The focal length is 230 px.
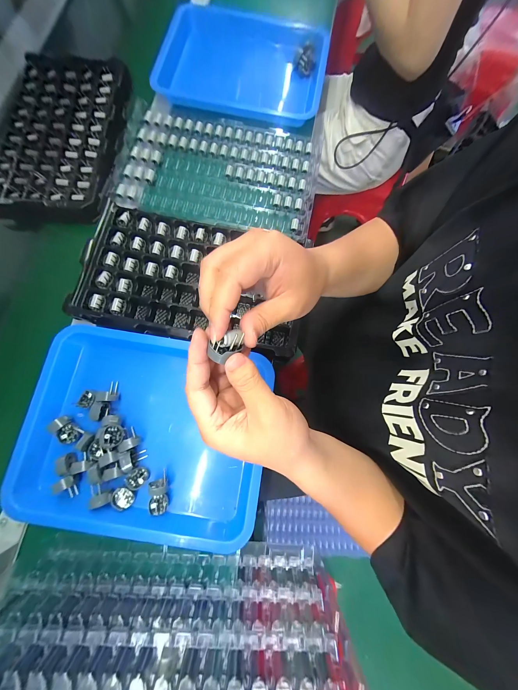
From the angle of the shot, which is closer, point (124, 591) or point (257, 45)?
point (124, 591)

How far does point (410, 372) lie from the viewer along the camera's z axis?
262 millimetres

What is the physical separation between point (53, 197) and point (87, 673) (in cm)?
62.6

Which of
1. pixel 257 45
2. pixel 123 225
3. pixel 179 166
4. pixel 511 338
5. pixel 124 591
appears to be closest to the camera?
pixel 511 338

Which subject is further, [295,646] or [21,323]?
[21,323]

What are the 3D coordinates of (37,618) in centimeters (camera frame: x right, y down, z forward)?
(-21.9, 27.0, 23.0)

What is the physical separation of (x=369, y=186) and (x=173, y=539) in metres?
0.991

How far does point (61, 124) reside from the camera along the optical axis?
44.7 centimetres

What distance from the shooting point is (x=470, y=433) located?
7.07 inches

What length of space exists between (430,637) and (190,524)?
0.897 ft

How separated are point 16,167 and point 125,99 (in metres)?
0.249

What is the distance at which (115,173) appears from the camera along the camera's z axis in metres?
0.430

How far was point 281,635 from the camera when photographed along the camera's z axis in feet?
0.739

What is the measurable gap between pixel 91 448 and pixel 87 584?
0.149 m

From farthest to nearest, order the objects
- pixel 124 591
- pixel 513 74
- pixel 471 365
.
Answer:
1. pixel 513 74
2. pixel 124 591
3. pixel 471 365

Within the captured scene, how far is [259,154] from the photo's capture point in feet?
1.455

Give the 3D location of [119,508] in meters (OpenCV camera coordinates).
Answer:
(-0.189, 0.222, 0.317)

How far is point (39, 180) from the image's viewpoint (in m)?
0.424

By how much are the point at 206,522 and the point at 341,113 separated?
41.25 inches

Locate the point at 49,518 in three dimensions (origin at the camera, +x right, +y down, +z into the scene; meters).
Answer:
(-0.270, 0.224, 0.300)

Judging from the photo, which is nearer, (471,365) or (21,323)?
(471,365)

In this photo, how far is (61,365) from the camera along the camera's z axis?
34.3cm

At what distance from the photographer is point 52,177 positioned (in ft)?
1.401
